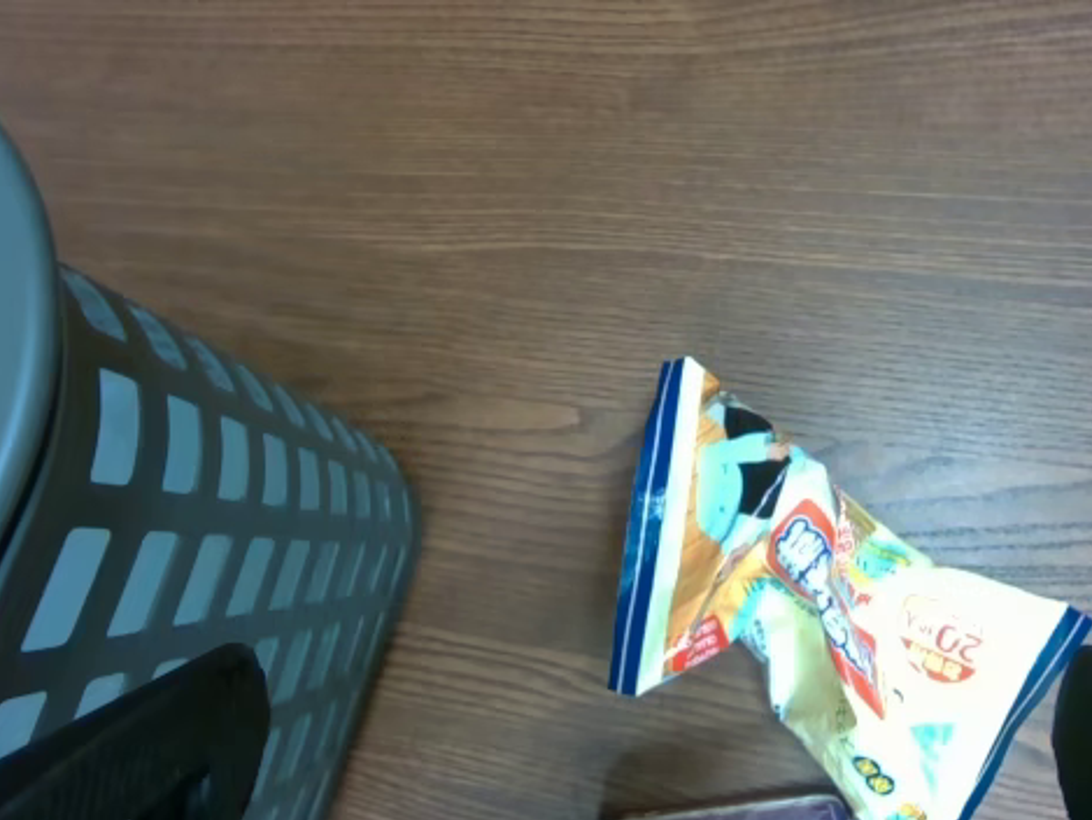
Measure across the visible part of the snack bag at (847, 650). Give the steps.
Physical span ≈ 18.1 cm
Edge pixels: (632, 512), (1004, 751)
Span in the image = √((1004 − 632)² + (751 − 512)²) = 442 px
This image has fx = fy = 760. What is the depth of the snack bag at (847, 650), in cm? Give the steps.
Distance = focal length × physical span ÷ span in the image = 760 × 18.1 ÷ 442 = 31.1 cm
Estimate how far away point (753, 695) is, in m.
0.360
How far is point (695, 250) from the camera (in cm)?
40.7
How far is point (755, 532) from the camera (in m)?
0.288
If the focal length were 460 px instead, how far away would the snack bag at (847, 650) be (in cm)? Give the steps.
Distance = focal length × physical span ÷ span in the image = 460 × 18.1 ÷ 442 = 18.8 cm
